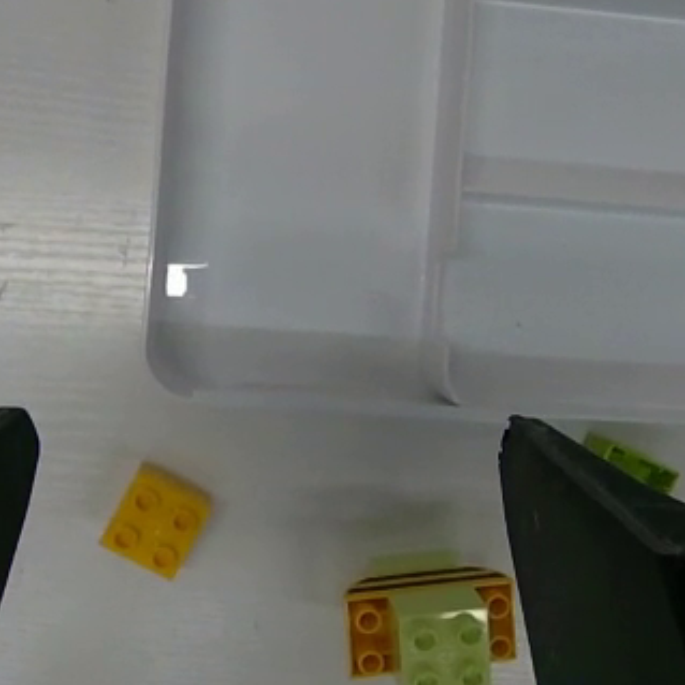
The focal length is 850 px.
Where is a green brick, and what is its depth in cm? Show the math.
Location: (443, 619)
Endpoints: (397, 646), (489, 637)
Size in the image = √((489 − 397)² + (646 − 637)²) = 92 px
Real size ≈ 3.1 cm
Depth = focal length × real size ÷ size in the image = 850 × 3.1 ÷ 92 = 28.6 cm
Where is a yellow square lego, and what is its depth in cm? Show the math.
Location: (159, 516)
Endpoints: (136, 561), (179, 480)
Size in the image = √((179 − 136)² + (561 − 480)²) = 92 px
Real size ≈ 3.4 cm
Depth = focal length × real size ÷ size in the image = 850 × 3.4 ÷ 92 = 31.4 cm
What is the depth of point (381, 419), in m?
0.340
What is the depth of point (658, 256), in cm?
34.2
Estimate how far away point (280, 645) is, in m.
0.343
